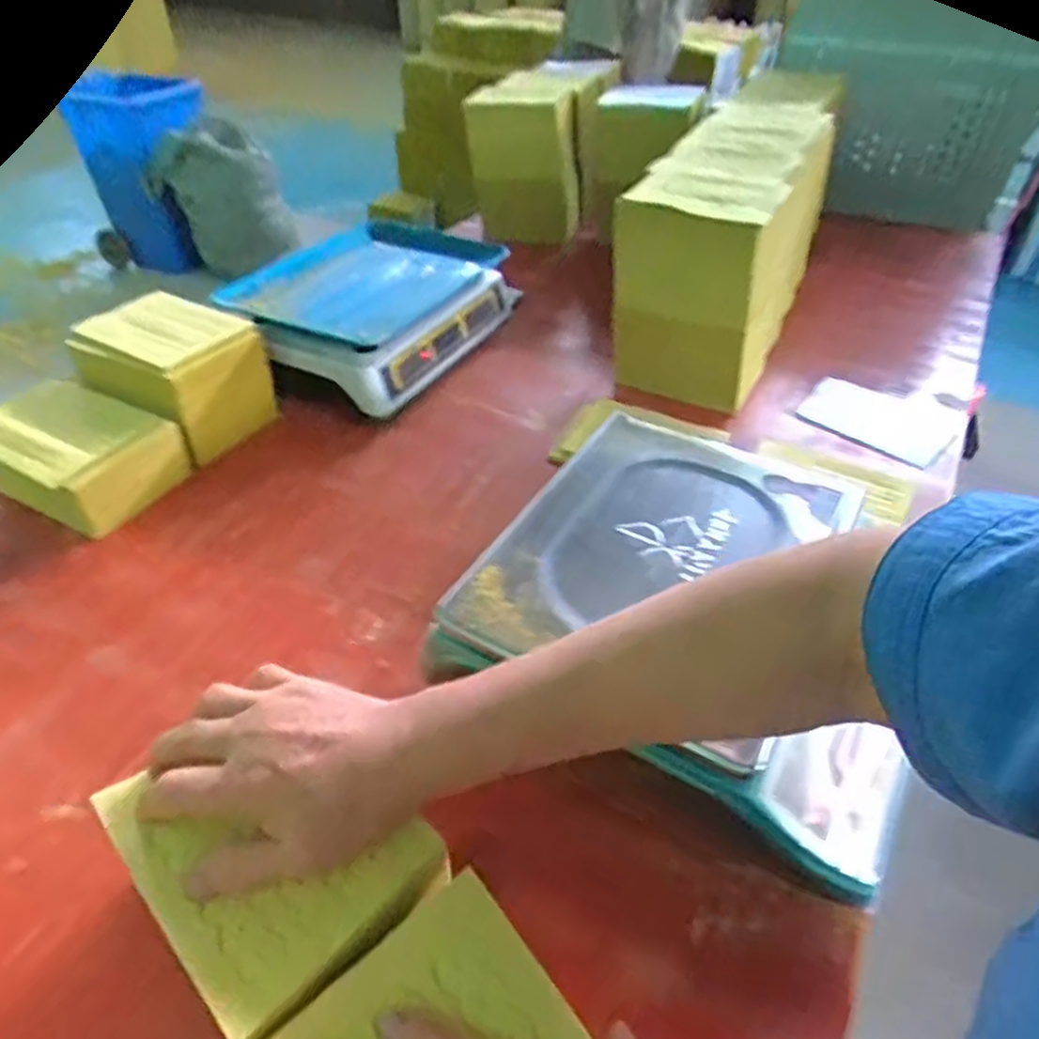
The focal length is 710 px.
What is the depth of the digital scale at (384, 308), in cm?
91.7
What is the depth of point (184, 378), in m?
0.717
